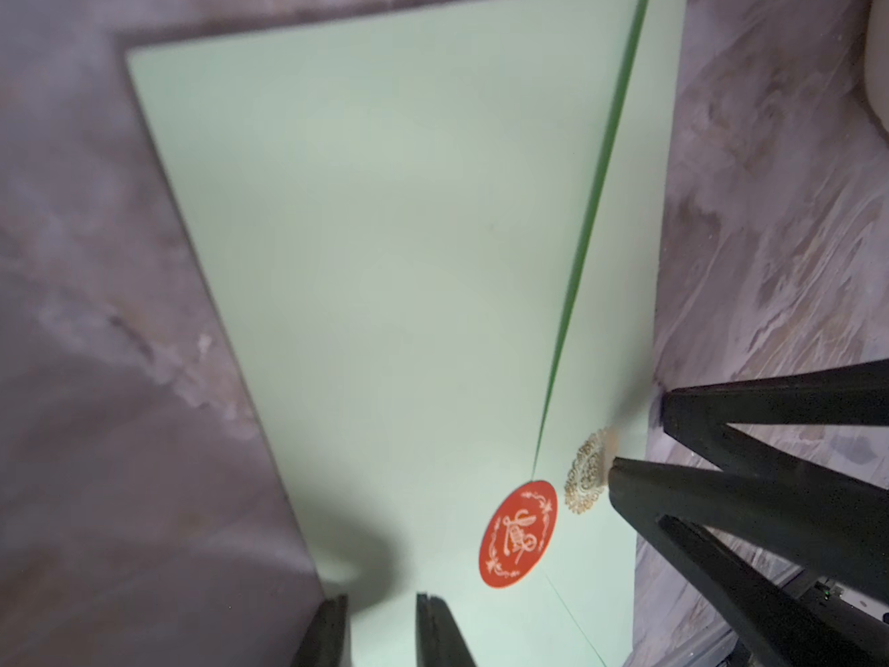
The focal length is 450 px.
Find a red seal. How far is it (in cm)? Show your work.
Pixel: (519, 529)
Opposite edges: (498, 587), (538, 480)
Span in pixels = √((538 − 498)² + (587 − 480)²) = 114 px
Real span ≈ 3.1 cm
Distance from the camera = focal length × real span ÷ span in pixels = 450 × 3.1 ÷ 114 = 12.2 cm
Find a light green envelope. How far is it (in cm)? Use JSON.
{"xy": [381, 153], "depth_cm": 7.1}
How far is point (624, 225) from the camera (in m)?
0.109
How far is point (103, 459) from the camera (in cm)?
6.3
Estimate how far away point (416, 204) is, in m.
0.077
